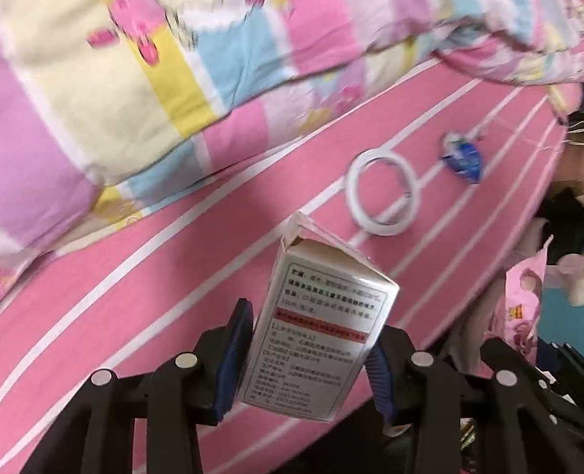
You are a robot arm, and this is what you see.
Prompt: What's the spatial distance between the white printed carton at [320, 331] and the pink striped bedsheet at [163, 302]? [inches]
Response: 9.1 inches

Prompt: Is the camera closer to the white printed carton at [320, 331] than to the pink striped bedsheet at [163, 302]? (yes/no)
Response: yes

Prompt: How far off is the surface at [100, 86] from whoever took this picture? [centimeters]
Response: 13.7 centimeters

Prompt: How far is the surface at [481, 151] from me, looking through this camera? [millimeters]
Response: 390 millimeters

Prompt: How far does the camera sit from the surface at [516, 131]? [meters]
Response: 0.425 meters

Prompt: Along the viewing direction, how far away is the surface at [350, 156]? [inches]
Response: 12.8 inches

